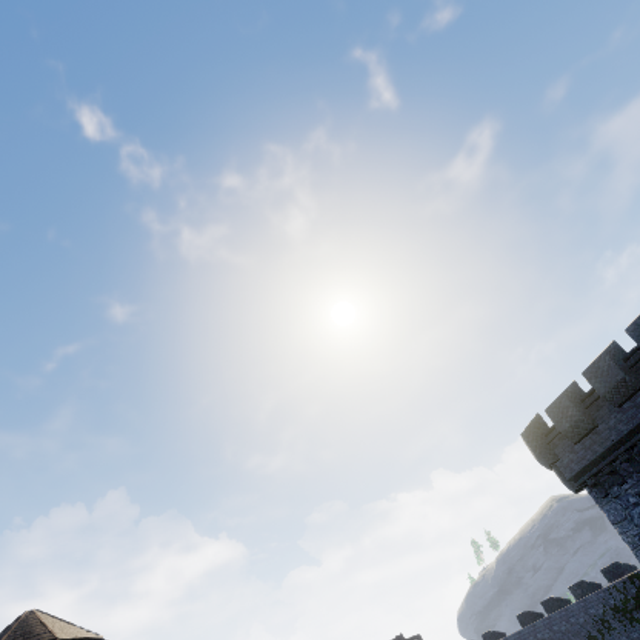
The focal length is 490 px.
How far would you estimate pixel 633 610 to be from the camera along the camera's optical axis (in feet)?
72.4

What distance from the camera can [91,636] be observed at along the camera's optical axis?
20.7 metres

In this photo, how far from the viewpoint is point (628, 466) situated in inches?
769

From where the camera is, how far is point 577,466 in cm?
2098

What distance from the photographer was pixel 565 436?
2099 cm

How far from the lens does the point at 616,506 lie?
19992 millimetres

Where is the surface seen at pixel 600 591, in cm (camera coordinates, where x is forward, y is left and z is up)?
(2347, -1367, -1339)

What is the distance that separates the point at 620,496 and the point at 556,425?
3567mm

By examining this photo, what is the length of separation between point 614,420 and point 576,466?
113 inches

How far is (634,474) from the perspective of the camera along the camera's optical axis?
760 inches

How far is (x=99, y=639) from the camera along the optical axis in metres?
21.0

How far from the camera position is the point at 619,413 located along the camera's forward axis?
19339 millimetres

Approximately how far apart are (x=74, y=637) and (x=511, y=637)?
2441cm

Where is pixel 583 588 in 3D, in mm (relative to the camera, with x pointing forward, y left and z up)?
(29041, -15904, -16393)

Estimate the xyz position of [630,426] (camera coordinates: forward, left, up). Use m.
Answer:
(18.96, -11.85, -4.23)
